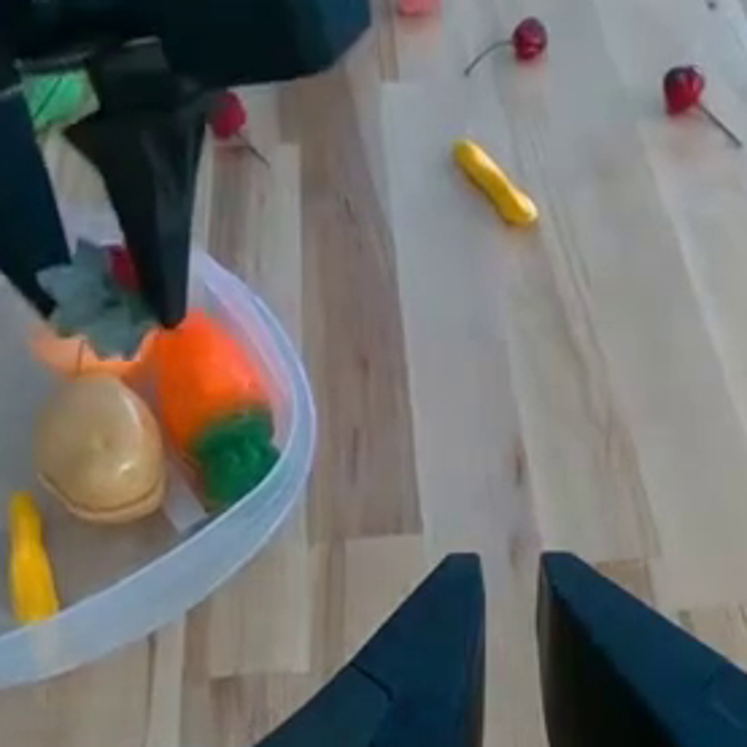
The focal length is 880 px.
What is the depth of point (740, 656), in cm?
30.9
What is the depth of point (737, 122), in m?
0.466
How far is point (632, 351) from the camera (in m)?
0.381
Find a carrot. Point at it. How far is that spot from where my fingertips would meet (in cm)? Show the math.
Where the fingertips would meet: at (519, 591), depth ≈ 10.9 cm
Carrot: at (214, 405), depth ≈ 32.1 cm
Forward = object depth − fingertip depth = 32.1 − 10.9 = 21.2 cm
Right of the fingertips ≈ -9.1 cm
Down from the fingertips ≈ -3.2 cm
Distance = √(forward² + right² + down²) = √(21.2² + (-9.1)² + (-3.2)²) = 23.3 cm
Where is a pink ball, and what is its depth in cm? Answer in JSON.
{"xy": [411, 6], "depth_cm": 51.1}
